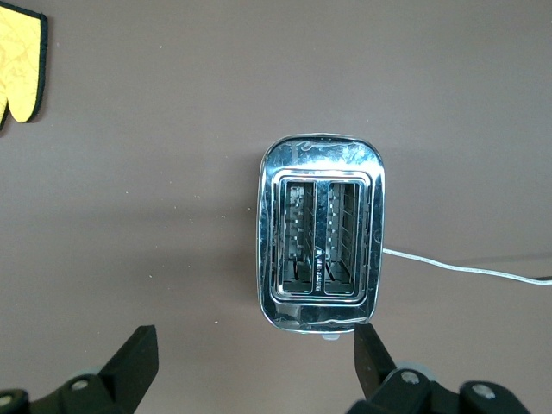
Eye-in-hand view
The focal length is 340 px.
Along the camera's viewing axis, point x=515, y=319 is 23.3 in out.
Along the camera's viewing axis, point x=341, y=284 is 17.2 in out.
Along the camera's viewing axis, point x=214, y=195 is 23.0 in out.
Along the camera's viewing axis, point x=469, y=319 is 23.4 in out.
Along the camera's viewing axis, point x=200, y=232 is 23.3 in out.
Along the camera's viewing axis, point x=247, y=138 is 22.5 in out.
